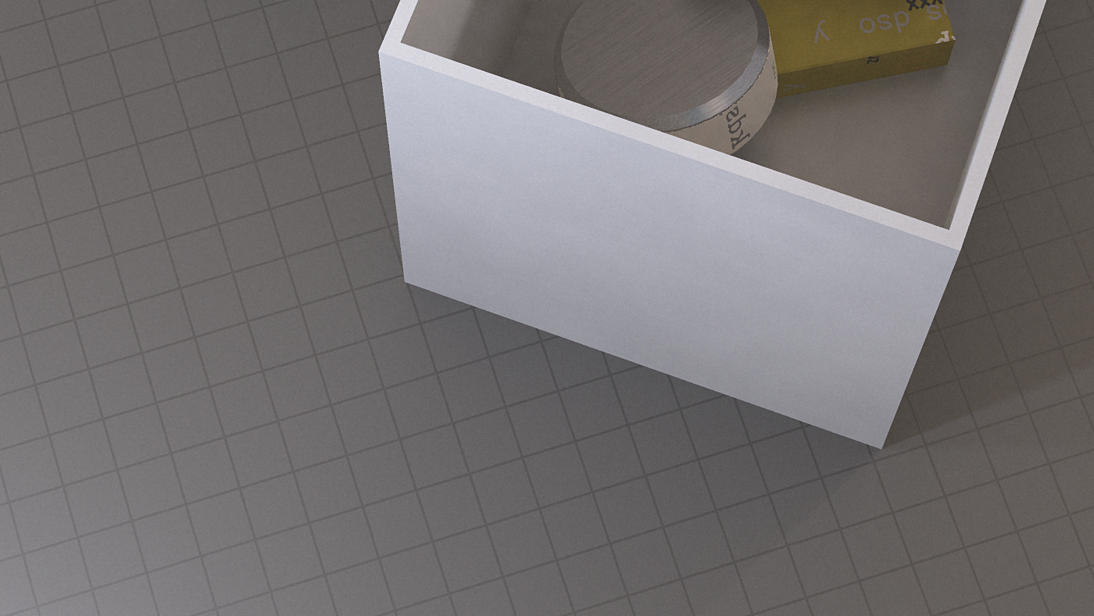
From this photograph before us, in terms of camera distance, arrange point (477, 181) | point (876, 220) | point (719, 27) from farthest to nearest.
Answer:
1. point (719, 27)
2. point (477, 181)
3. point (876, 220)

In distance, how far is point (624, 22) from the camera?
1141mm

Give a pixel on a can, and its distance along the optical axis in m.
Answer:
(672, 66), 1.123 m

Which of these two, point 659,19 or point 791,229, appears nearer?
point 791,229

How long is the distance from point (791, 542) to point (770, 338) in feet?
0.323

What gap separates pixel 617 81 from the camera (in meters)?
1.124

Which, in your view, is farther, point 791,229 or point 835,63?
point 835,63

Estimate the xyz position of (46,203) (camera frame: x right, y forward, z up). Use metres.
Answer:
(-0.201, 1.177, 0.042)

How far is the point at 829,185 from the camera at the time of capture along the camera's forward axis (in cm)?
117.9

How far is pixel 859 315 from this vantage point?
102.2 cm

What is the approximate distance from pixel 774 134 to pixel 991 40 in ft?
0.326

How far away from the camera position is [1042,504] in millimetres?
1138

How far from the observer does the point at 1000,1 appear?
3.960 feet

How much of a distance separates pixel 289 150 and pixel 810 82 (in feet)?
0.697

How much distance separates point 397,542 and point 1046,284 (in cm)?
27.9

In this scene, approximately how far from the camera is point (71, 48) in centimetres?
120.0

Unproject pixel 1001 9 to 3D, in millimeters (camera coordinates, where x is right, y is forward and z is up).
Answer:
(187, 1206, 123)

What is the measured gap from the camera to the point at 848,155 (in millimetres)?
1184
